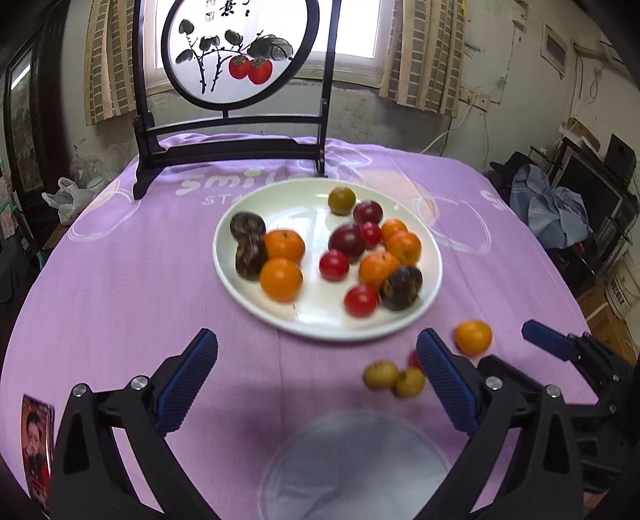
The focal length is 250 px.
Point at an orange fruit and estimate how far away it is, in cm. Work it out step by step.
Location: (281, 275)
Edges: (261, 270), (300, 287)
Size in pixels = √((300 − 261)² + (287 − 270)²) = 43 px
Actual size ≈ 3.8 cm
Depth = focal length × actual size ÷ size in pixels = 250 × 3.8 ÷ 43 = 22.1 cm
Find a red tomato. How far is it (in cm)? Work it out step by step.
Location: (361, 300)
Edges: (349, 313), (373, 289)
Size in pixels = √((373 − 349)² + (313 − 289)²) = 34 px
Actual size ≈ 3.0 cm
Depth = focal length × actual size ÷ size in pixels = 250 × 3.0 ÷ 34 = 22.1 cm
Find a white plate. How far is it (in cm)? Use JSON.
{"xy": [290, 205], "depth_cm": 33.8}
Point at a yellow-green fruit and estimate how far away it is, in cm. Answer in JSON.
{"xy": [381, 376], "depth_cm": 17.6}
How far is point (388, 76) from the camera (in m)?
0.694
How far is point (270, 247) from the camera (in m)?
0.238
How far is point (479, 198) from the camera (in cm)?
42.6
